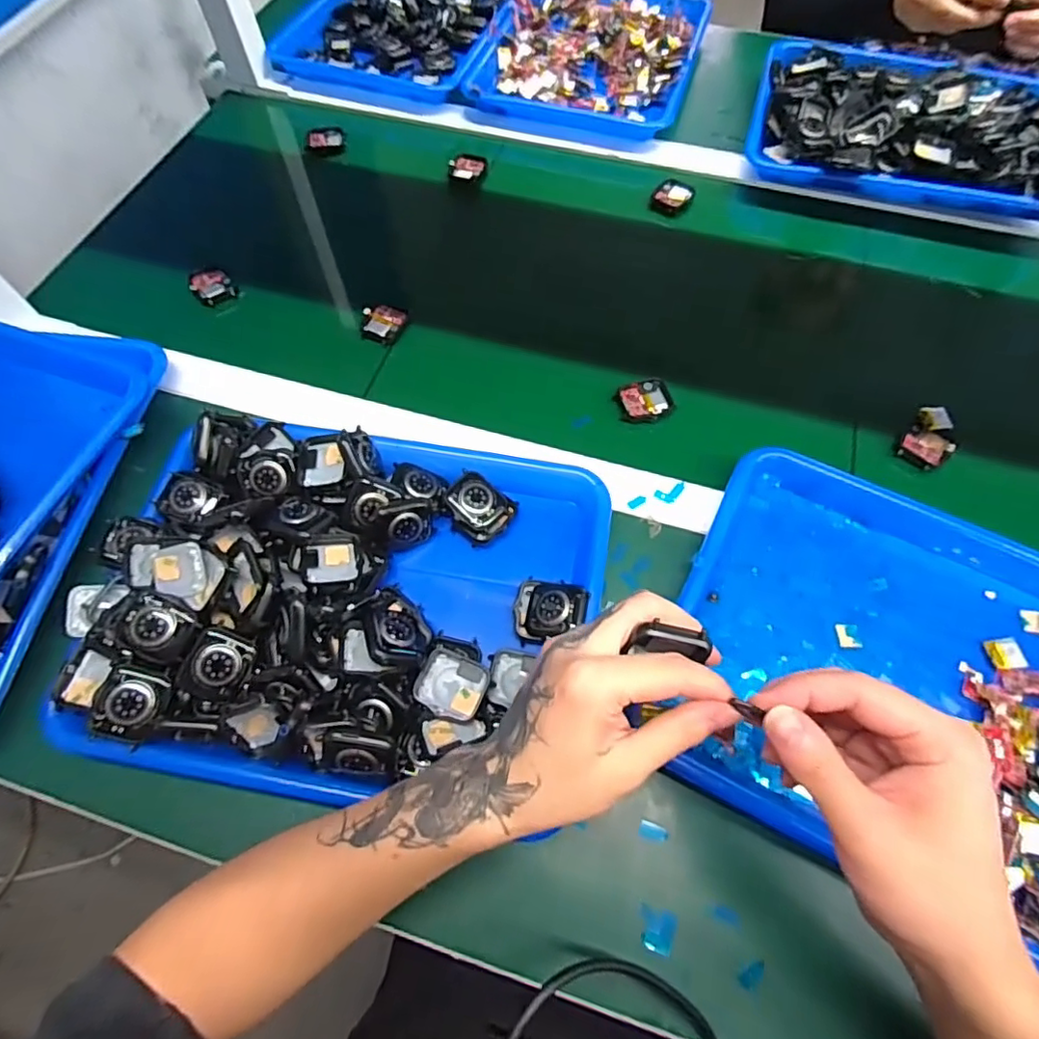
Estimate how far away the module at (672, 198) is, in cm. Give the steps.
Edge pixels: (653, 191), (690, 206)
Actual span ≈ 4.3 cm
Span in pixels = √((690 - 653)² + (206 - 191)²) = 40 px
Focal length ≈ 580 px
Distance from the camera = focal length · actual span / span in pixels = 580 · 4.3 / 40 = 62.4 cm
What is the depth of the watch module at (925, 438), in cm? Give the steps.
Edge pixels: (947, 410), (911, 465)
Actual span ≈ 5.4 cm
Span in pixels = √((947 - 911)² + (465 - 410)²) = 66 px
Distance from the camera = focal length · actual span / span in pixels = 580 · 5.4 / 66 = 47.5 cm
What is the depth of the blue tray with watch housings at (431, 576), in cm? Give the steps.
Edge pixels: (98, 525), (605, 606)
Actual span ≈ 35.2 cm
Span in pixels = √((605 - 98)² + (606 - 525)²) = 513 px
Distance from the camera = focal length · actual span / span in pixels = 580 · 35.2 / 513 = 39.8 cm
